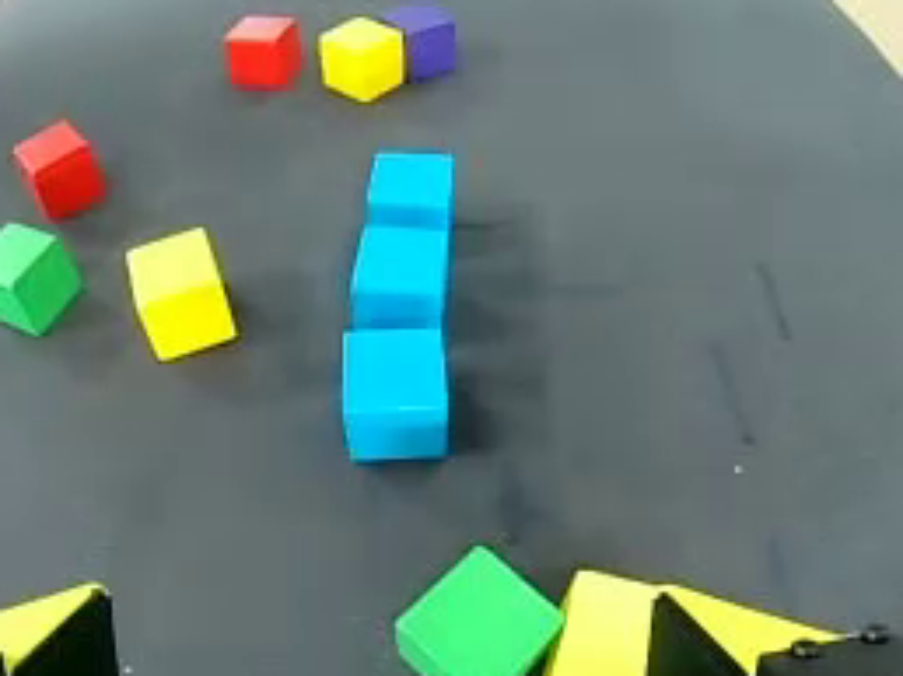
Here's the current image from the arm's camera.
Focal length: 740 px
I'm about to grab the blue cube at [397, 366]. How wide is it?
29 millimeters

